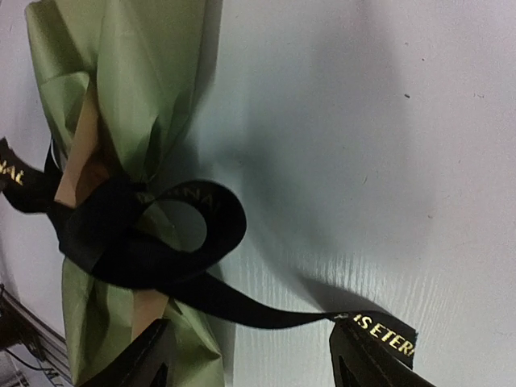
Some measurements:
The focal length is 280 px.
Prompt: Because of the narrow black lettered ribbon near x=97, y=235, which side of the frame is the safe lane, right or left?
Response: right

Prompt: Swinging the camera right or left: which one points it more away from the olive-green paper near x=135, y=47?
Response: right

